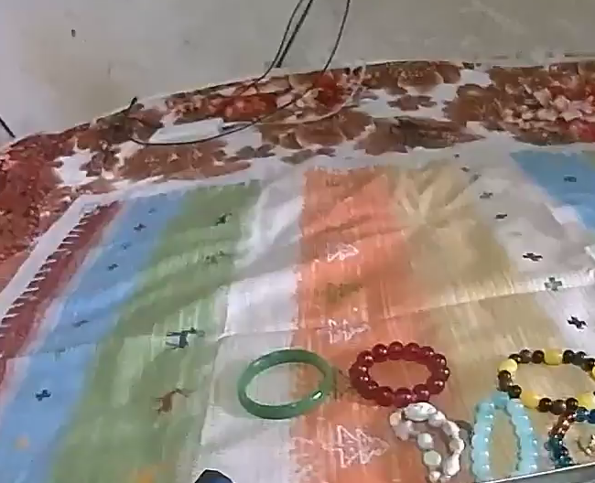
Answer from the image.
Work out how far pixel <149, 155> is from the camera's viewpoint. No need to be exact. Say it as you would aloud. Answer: Forty inches
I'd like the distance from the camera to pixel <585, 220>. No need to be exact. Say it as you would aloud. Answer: Twenty-three inches
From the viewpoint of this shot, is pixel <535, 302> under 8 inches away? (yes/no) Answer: No
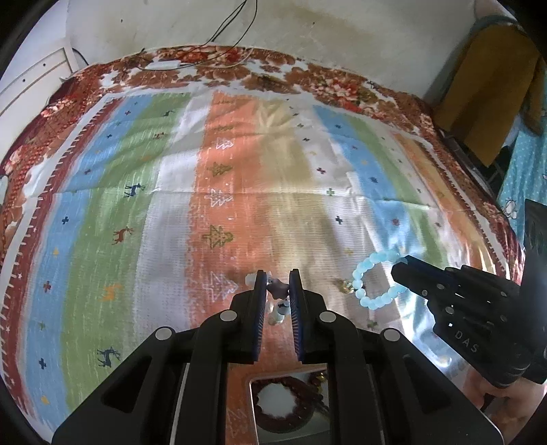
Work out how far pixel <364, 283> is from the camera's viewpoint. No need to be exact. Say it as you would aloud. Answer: Eleven inches
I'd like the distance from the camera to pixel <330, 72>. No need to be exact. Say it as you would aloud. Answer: Thirty inches
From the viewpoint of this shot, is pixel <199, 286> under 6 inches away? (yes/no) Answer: No
